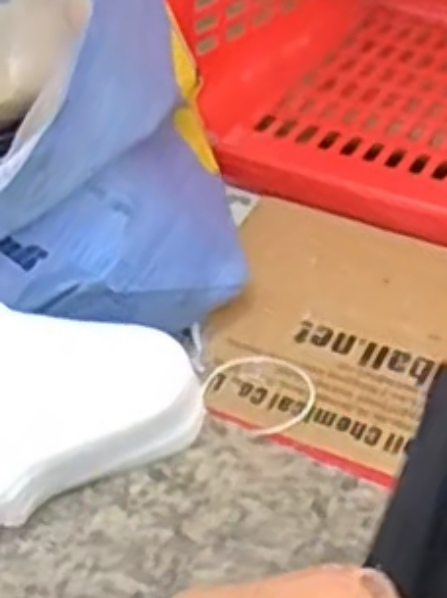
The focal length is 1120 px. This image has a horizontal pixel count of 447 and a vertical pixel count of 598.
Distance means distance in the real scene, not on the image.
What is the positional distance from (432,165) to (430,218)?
3.9 cm

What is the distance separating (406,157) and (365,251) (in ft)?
0.231

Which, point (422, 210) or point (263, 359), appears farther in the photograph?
point (422, 210)

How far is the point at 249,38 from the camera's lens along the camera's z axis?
0.701 metres

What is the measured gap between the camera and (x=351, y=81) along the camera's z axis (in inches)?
27.99

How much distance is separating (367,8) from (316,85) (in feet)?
0.374

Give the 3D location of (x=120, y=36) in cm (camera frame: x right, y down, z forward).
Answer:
(-4.6, -11.8, 50.1)

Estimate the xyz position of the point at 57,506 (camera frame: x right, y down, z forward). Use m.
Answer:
(-0.067, 0.083, 0.449)

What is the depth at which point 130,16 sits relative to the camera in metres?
0.520

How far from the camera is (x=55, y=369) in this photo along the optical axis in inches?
18.13

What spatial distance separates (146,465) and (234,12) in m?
0.326

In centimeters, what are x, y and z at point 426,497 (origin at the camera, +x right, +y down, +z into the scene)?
(4.9, 4.8, 27.6)

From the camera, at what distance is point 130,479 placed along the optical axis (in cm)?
45.8

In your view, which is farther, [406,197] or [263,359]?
[406,197]

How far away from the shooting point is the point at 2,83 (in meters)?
0.593

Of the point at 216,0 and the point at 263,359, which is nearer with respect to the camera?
the point at 263,359

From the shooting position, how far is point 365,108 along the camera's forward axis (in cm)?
68.2

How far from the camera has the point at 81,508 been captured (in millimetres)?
448

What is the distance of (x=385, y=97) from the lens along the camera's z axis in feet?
2.285

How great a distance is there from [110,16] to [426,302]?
0.214m

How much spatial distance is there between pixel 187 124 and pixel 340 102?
0.443 feet
